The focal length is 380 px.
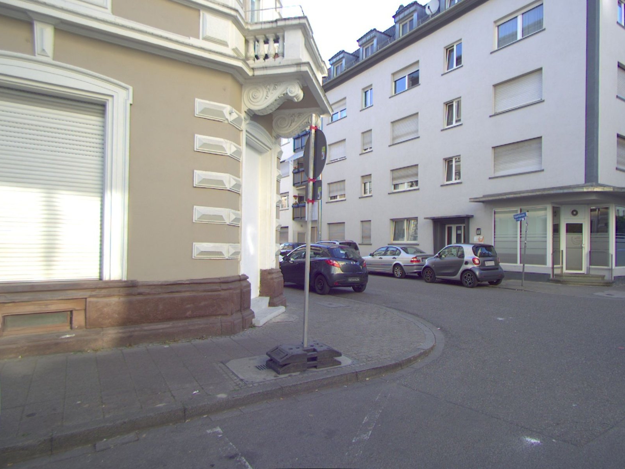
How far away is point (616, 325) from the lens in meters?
6.95

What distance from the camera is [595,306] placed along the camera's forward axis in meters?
8.81

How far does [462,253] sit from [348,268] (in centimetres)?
510

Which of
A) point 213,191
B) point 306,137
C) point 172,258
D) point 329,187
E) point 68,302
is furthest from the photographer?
point 329,187

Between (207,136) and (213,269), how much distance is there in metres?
2.01

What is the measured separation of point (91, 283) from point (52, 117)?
88.4 inches

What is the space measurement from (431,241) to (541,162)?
20.5ft

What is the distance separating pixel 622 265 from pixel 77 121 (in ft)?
61.6

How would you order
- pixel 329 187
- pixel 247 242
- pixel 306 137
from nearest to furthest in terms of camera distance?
pixel 306 137
pixel 247 242
pixel 329 187

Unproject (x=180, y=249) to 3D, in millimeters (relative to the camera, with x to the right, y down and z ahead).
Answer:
(-2006, 222, 5893)

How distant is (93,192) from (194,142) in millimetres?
1574

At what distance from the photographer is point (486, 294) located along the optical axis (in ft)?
35.1

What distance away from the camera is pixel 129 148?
5520 mm

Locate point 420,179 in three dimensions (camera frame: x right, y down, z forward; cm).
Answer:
(581, -280, 2050)

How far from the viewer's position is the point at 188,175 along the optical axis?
5.98m

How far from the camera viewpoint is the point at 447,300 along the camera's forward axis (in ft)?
32.5

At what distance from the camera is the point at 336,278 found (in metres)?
11.1

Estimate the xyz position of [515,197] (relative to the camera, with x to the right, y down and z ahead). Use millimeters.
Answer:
(8599, -1491, 16132)

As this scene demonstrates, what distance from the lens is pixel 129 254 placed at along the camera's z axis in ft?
18.2

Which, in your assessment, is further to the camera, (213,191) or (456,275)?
(456,275)

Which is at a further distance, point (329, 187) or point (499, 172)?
point (329, 187)

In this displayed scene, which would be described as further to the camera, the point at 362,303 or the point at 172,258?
the point at 362,303

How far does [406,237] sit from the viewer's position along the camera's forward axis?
2159 cm
